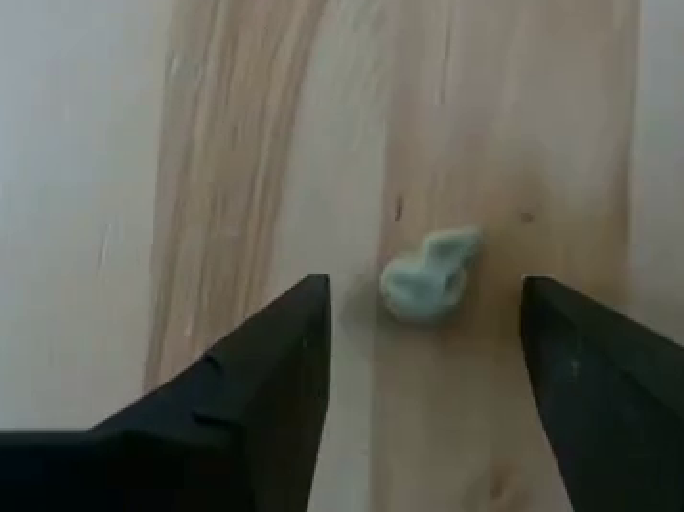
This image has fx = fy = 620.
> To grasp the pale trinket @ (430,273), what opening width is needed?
14 mm
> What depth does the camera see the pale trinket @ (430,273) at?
109 mm
